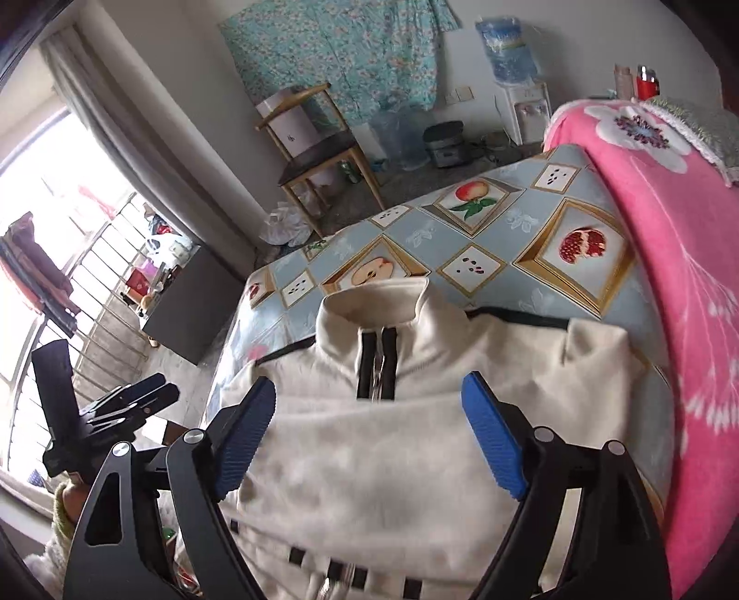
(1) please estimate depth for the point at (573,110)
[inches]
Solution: 13.9
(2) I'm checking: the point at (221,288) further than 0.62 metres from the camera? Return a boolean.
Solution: true
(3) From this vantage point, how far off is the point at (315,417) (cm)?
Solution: 29.0
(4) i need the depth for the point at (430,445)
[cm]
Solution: 22.2
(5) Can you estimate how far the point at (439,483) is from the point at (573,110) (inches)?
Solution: 26.3
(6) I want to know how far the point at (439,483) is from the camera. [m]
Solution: 0.198
